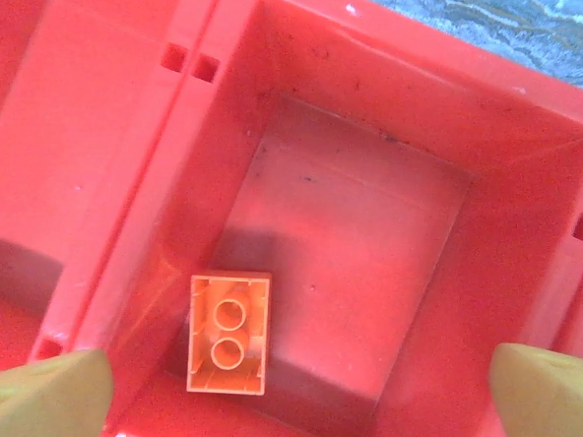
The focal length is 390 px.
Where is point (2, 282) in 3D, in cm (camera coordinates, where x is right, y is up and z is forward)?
(-13.8, -3.1, 18.4)

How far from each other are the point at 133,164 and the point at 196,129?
0.065 ft

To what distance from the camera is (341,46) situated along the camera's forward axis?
0.112 meters

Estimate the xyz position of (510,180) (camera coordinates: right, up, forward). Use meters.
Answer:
(0.080, 0.014, 0.139)

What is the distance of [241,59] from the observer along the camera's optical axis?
11.2 centimetres

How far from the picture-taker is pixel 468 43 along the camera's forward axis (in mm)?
102

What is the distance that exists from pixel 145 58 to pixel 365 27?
122 millimetres

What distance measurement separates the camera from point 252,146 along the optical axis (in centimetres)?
16.8

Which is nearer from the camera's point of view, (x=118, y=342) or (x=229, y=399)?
(x=118, y=342)

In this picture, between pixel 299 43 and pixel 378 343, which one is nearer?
pixel 299 43

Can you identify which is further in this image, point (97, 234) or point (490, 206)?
point (490, 206)

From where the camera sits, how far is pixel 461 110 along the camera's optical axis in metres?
0.120

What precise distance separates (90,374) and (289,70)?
11.8 centimetres

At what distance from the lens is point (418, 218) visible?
0.175 meters

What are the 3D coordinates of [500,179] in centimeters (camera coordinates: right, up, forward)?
(8.1, 1.5, 14.7)

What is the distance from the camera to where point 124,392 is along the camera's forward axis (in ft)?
0.445

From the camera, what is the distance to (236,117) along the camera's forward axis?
131 millimetres

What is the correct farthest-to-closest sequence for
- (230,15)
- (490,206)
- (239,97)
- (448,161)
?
(448,161)
(490,206)
(239,97)
(230,15)

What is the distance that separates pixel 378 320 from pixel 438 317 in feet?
0.102

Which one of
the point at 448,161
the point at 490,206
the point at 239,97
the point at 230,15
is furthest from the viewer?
the point at 448,161

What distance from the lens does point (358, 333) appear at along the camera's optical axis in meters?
0.177

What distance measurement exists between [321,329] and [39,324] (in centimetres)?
13.0
